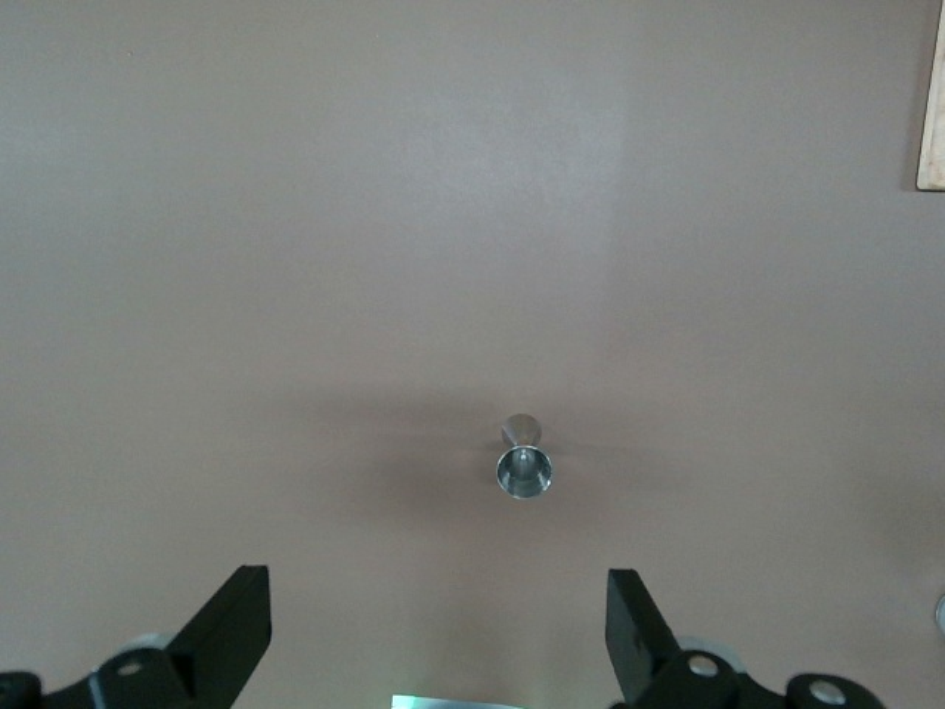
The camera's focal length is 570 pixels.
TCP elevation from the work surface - 0.43 meters
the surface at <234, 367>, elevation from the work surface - 0.00 meters
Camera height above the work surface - 0.58 meters
